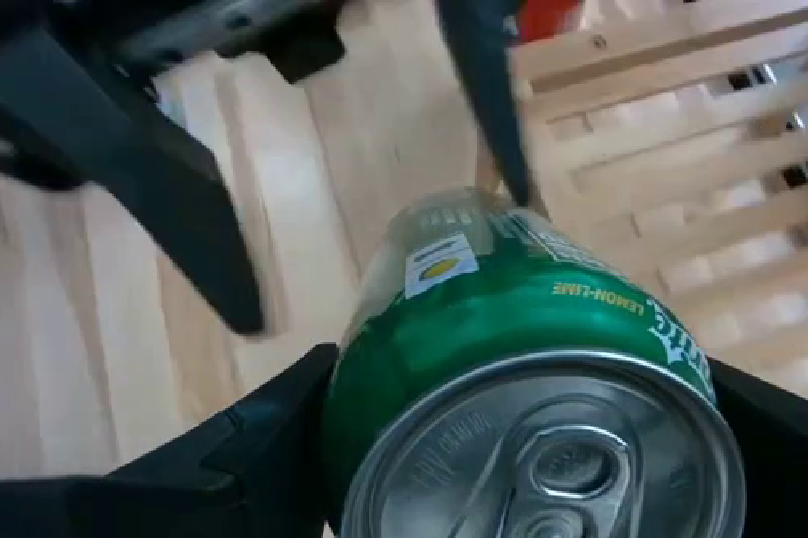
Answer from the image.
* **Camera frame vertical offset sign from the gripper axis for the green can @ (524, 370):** Up.
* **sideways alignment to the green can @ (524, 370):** 0.4 cm left.
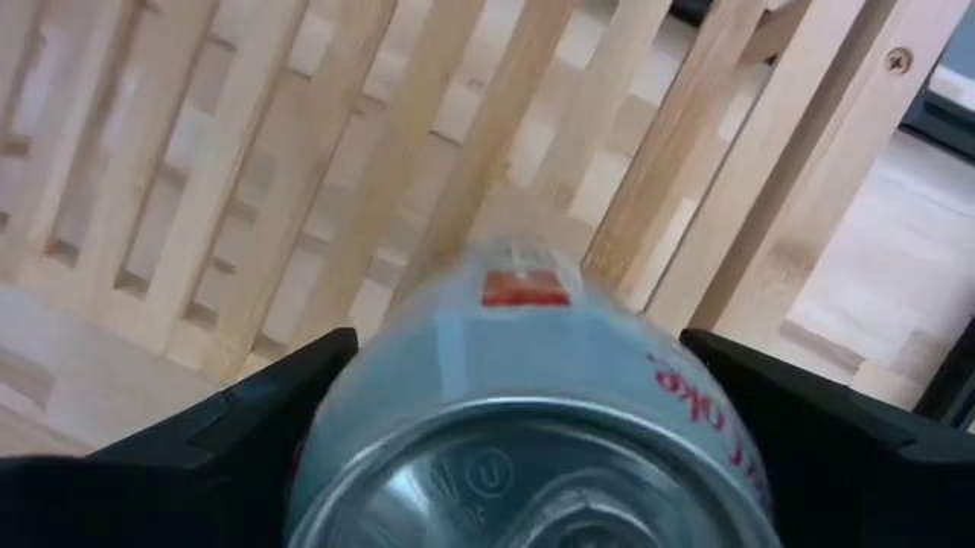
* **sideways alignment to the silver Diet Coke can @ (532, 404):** 0.5 cm left.
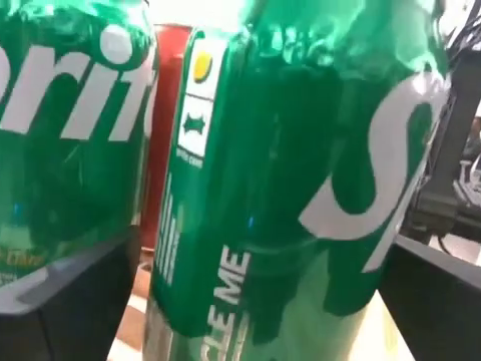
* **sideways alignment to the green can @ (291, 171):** 0.3 cm right.
